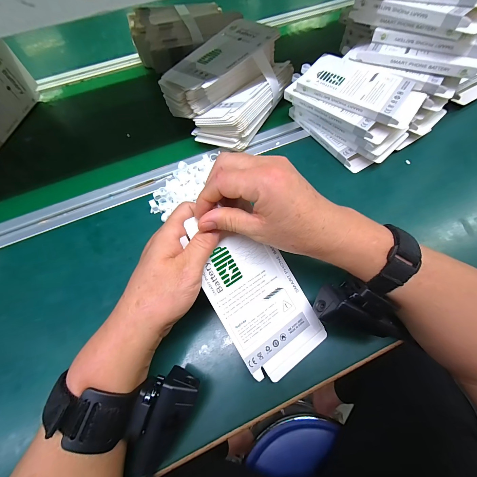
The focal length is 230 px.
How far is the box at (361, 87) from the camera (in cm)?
30.9
